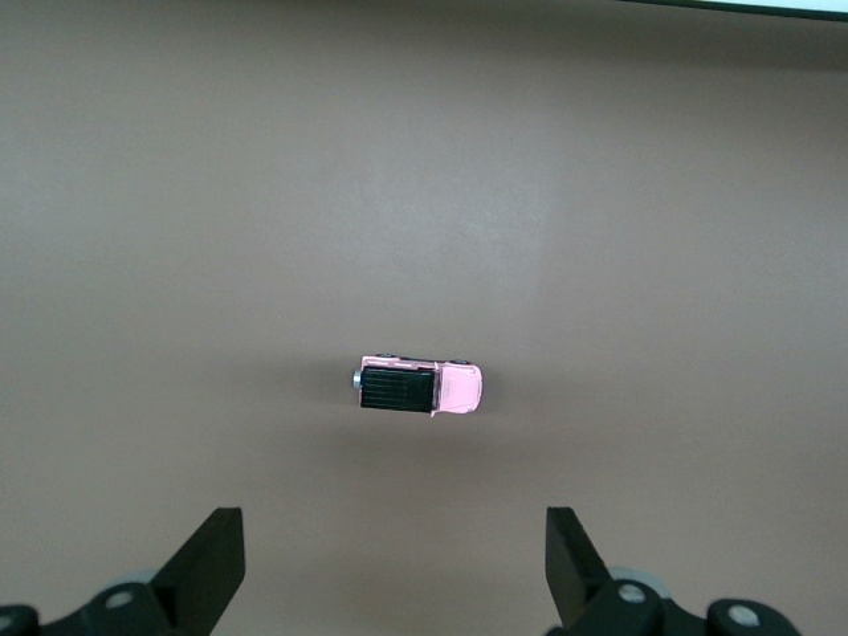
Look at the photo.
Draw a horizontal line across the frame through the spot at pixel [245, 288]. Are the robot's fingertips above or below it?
The robot's fingertips appear below the spot at pixel [245, 288] in the frame.

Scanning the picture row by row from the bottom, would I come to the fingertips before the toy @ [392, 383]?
Yes.

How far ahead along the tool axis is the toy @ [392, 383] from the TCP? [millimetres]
Looks like 338 millimetres.

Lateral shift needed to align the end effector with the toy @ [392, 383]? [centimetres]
I'd say 2.5 centimetres left.

